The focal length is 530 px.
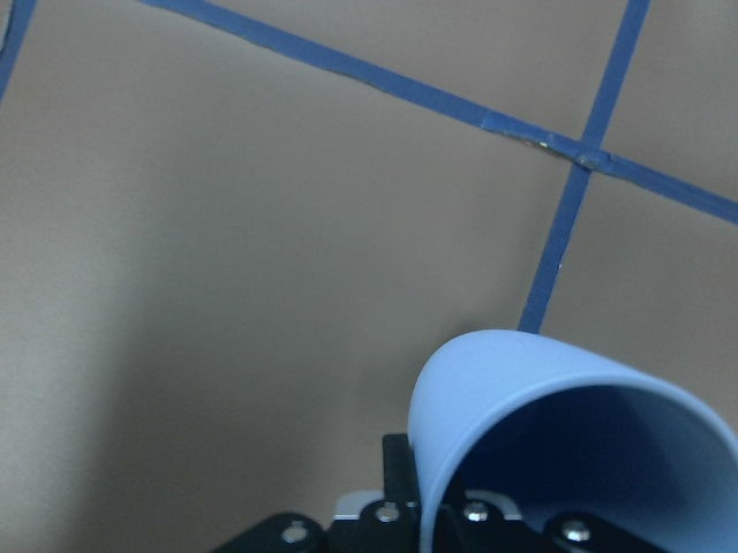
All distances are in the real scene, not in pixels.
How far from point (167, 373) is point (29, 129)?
0.11 metres

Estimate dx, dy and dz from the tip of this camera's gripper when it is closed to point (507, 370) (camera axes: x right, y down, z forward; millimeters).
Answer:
(28, -30, 0)

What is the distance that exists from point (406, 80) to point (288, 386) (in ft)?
0.46

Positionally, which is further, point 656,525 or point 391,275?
point 391,275

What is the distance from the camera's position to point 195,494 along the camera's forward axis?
22.2cm

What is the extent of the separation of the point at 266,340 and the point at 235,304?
0.065ft

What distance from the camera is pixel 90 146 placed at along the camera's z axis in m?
0.21

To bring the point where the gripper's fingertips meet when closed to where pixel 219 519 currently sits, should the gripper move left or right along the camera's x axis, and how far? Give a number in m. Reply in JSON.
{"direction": "left", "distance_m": 0.076}

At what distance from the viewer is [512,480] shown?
0.21 metres

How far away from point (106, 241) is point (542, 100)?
195 mm

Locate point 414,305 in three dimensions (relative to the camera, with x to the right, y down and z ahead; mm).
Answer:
(18, 12, 232)

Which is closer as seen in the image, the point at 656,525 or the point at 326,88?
the point at 656,525

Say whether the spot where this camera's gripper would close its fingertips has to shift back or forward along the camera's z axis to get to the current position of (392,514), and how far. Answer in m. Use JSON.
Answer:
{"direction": "back", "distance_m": 0.048}

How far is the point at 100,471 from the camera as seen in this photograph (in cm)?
21.7

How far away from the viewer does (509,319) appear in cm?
23.7

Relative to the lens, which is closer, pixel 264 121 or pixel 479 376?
pixel 479 376

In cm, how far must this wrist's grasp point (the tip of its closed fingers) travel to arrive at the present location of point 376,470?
7.6

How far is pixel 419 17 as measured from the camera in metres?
0.23

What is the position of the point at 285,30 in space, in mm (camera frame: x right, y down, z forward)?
(-36, -104, 224)

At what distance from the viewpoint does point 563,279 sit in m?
0.24

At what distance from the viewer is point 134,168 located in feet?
0.71

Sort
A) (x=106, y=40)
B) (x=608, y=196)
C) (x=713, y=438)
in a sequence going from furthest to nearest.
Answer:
1. (x=608, y=196)
2. (x=106, y=40)
3. (x=713, y=438)

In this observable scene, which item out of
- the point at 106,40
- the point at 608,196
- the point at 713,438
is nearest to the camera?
the point at 713,438

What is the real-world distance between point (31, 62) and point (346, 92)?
126 millimetres

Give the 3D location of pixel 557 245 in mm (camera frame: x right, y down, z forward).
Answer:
(83, -15, 239)

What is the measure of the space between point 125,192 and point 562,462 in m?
0.20

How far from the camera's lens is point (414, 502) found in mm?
123
